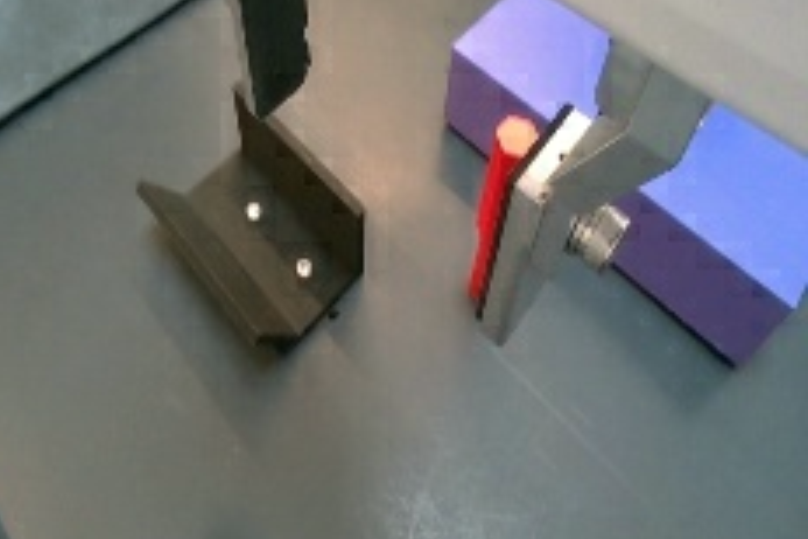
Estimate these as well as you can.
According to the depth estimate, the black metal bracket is 0.363 metres from the camera.
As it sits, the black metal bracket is 0.046 metres tall.
